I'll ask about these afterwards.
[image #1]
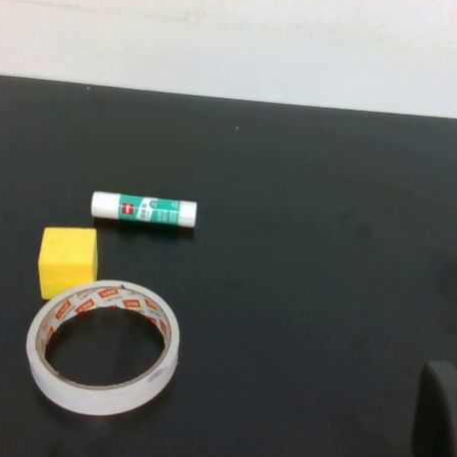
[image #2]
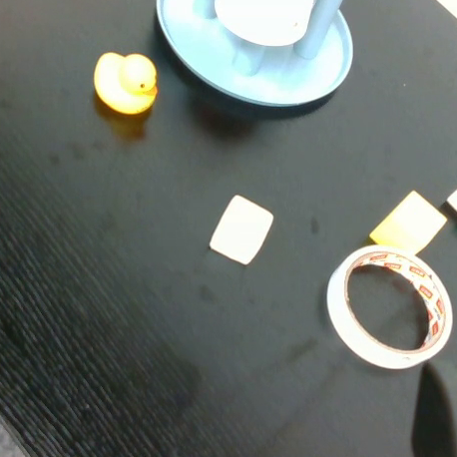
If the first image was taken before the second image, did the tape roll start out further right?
no
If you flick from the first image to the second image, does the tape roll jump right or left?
right
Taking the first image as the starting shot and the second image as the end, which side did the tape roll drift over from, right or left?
left
